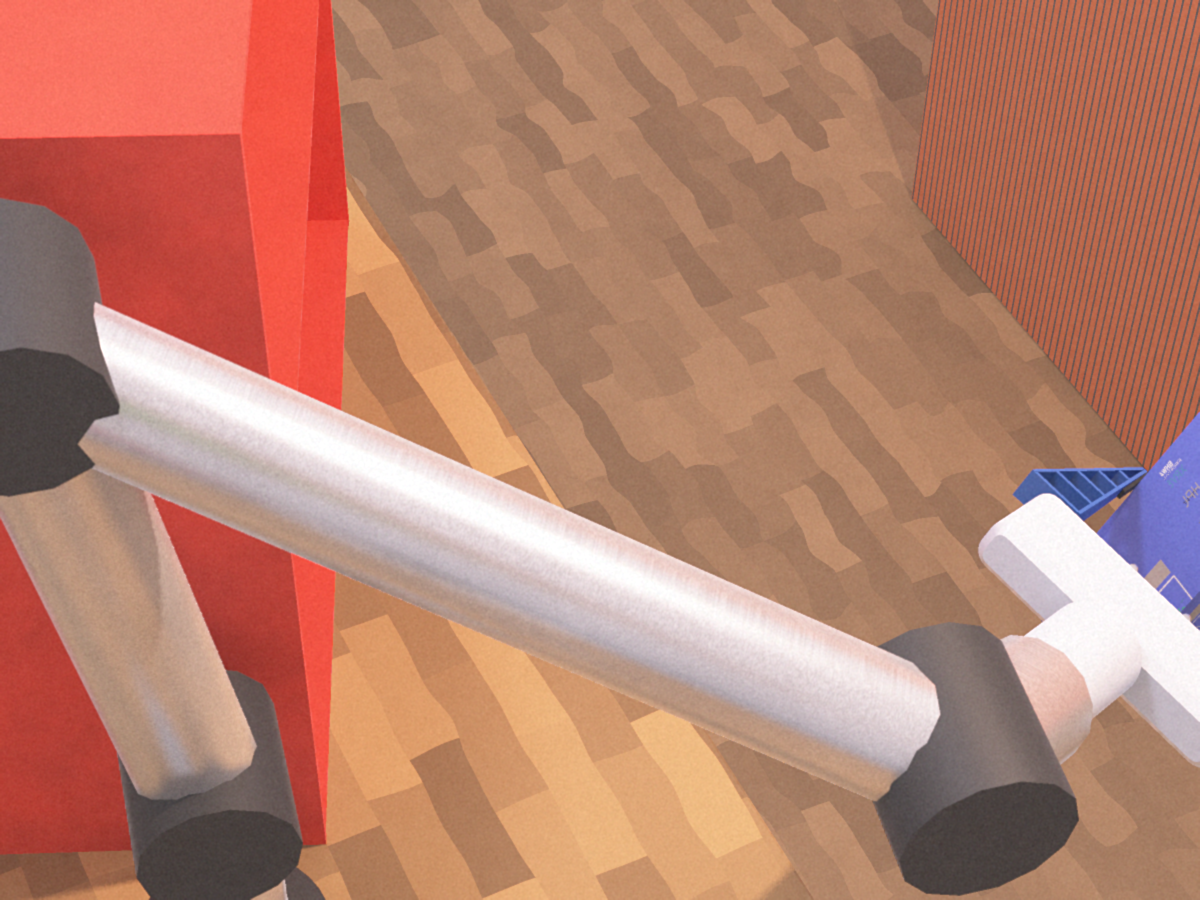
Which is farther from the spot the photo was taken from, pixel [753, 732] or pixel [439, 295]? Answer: pixel [439, 295]
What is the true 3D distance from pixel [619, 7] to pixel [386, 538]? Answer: approx. 2.43 m
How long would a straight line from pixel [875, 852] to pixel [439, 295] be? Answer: approx. 0.90 m
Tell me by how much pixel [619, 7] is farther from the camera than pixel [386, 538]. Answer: approx. 2.35 m
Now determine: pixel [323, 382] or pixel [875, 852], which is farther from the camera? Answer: pixel [875, 852]
